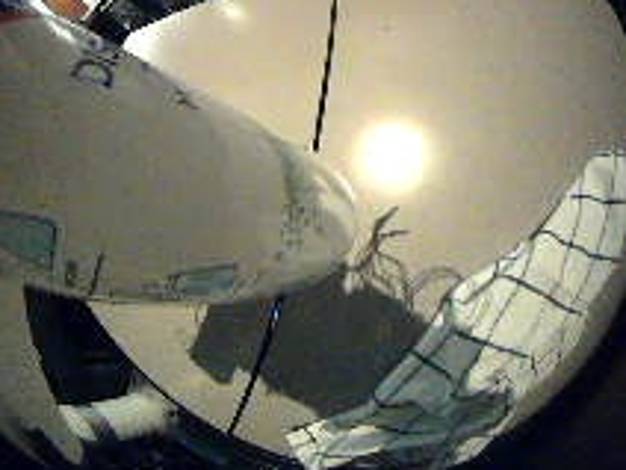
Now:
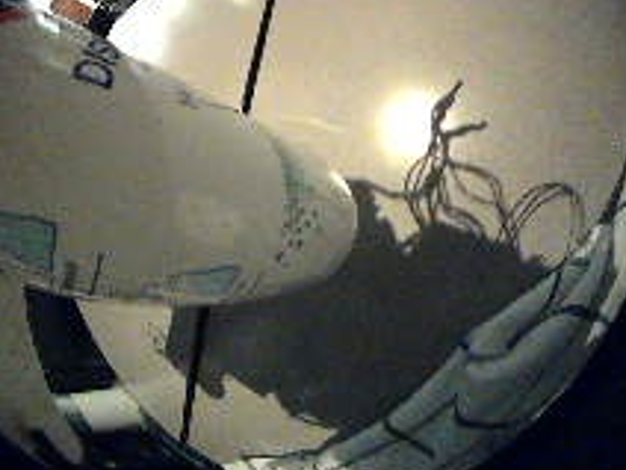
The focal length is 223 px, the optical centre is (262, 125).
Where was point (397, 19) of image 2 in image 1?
[414, 114]
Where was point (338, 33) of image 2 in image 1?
[376, 117]
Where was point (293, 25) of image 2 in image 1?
[344, 102]
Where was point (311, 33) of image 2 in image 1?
[358, 113]
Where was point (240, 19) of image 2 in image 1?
[298, 84]
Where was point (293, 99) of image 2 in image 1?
[347, 158]
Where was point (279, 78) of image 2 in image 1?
[335, 142]
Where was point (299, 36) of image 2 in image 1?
[349, 113]
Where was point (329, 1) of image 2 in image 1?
[370, 89]
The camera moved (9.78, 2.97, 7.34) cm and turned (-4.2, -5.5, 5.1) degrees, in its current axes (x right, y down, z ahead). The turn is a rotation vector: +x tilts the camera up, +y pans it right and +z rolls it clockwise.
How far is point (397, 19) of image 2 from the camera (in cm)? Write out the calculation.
Match in image 1: (414, 114)
Lens distortion: too large to triangulate
Depth ≈ 13.3 cm
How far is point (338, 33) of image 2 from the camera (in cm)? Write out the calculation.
Match in image 1: (376, 117)
Lens distortion: too large to triangulate
Depth ≈ 15.7 cm
